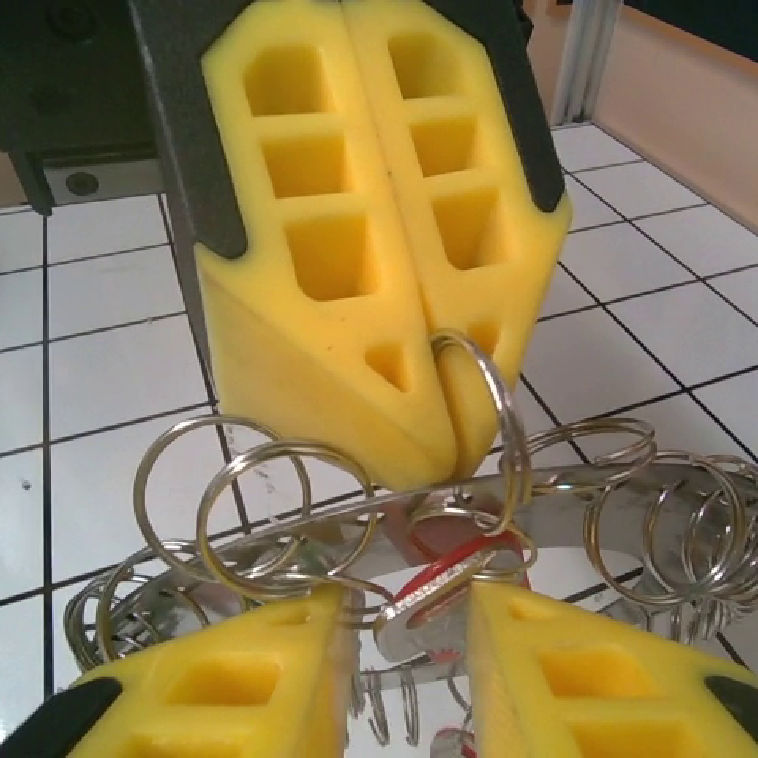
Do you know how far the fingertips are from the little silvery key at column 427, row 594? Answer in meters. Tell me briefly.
It's 0.004 m.
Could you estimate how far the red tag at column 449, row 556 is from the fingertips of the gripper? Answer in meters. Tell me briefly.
About 0.011 m from the red tag at column 449, row 556.
